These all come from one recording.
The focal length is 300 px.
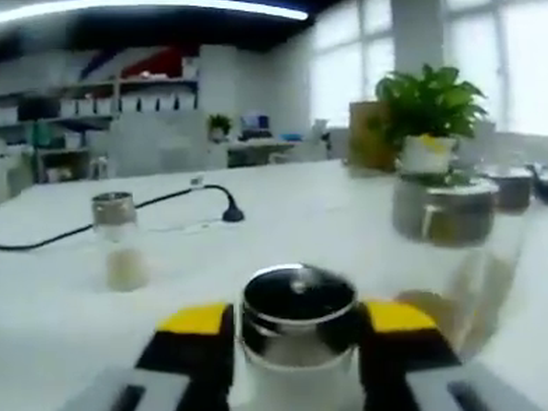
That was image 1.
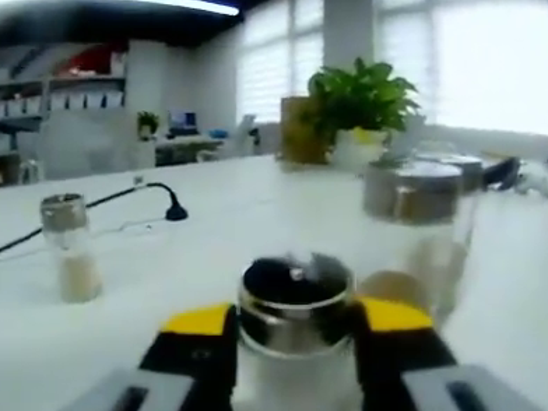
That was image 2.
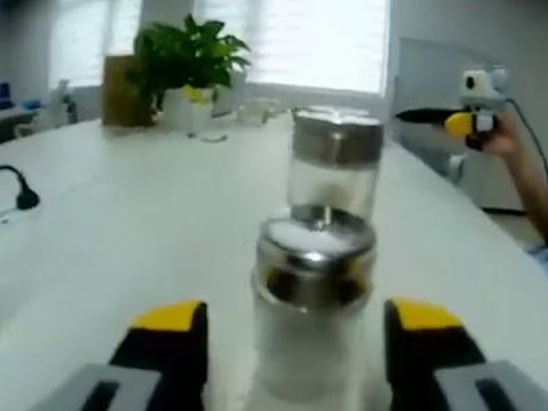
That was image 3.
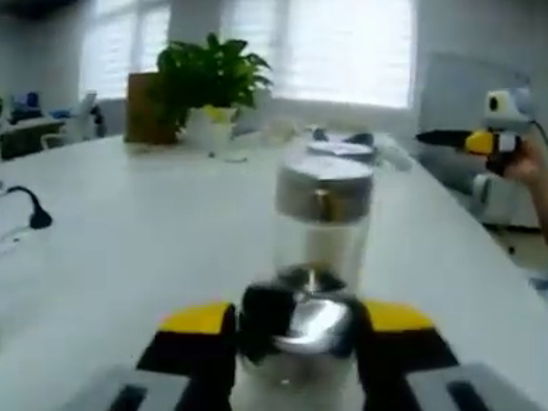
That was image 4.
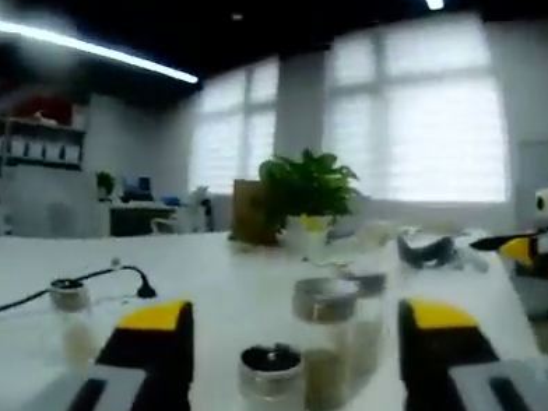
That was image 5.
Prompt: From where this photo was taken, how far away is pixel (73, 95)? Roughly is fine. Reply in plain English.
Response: The distance between the lens and pixel (73, 95) is 393 cm.

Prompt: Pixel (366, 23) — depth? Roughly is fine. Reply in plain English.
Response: Pixel (366, 23) is at a depth of 248 cm.

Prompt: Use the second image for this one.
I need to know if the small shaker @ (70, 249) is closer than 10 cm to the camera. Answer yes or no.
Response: no

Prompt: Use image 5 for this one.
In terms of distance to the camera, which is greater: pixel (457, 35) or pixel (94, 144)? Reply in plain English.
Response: As for pixel (457, 35) and pixel (94, 144), the farther away is pixel (94, 144).

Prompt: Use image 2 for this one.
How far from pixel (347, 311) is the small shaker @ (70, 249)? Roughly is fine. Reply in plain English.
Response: The actual distance between the small shaker @ (70, 249) and pixel (347, 311) is close to 22 cm.

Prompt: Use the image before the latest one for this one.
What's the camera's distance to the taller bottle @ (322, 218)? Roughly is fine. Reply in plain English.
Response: The estimated depth of the taller bottle @ (322, 218) from the camera is 14 cm.

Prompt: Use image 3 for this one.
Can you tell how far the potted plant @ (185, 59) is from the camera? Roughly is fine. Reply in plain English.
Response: The camera depth at the potted plant @ (185, 59) is 75 cm.

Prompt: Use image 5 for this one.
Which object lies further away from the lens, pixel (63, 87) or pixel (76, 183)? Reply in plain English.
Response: Between pixel (63, 87) and pixel (76, 183), the object deeper in the scene is pixel (63, 87).

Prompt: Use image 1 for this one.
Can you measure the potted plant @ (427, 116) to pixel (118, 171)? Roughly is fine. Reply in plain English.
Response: From the potted plant @ (427, 116) to pixel (118, 171) it is 130 cm.

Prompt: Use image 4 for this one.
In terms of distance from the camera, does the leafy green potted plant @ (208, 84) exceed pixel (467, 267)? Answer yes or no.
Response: yes

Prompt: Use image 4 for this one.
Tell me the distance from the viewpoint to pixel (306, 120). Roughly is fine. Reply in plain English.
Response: Relative to the camera, pixel (306, 120) sits at a depth of 237 cm.

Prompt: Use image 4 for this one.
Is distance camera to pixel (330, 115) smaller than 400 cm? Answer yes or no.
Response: yes

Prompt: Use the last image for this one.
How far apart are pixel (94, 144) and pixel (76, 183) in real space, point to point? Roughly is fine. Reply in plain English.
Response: The vector from pixel (94, 144) to pixel (76, 183) has a length of 394 cm.

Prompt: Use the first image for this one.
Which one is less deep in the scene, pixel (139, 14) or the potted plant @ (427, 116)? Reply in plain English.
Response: The nearer to the camera, of pixel (139, 14) and the potted plant @ (427, 116), is the potted plant @ (427, 116).

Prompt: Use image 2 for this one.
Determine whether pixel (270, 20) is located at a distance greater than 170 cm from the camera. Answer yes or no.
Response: yes

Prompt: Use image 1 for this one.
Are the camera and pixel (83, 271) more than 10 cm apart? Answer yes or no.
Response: yes

